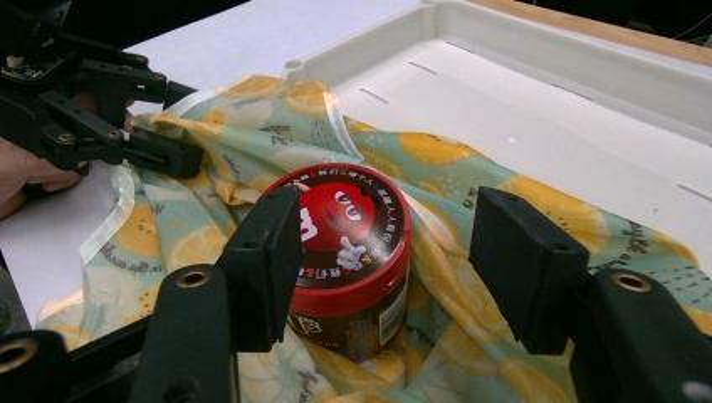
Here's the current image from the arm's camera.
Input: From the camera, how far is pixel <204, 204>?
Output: 19.9 centimeters
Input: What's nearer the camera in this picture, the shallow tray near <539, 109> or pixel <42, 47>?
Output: pixel <42, 47>
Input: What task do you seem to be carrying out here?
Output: You seem to be handling a round container and the patterned cloth around it, perhaps to wrap or unwrap it.
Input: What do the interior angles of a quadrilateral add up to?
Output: They add up to 360 degrees.
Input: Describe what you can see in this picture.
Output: Two black gripper fingers reach toward a red-lidded round container resting on a lemon-patterned cloth, with a white tray behind and another black gripper holding the cloth at the left.
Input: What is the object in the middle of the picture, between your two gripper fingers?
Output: A round container with a red lid
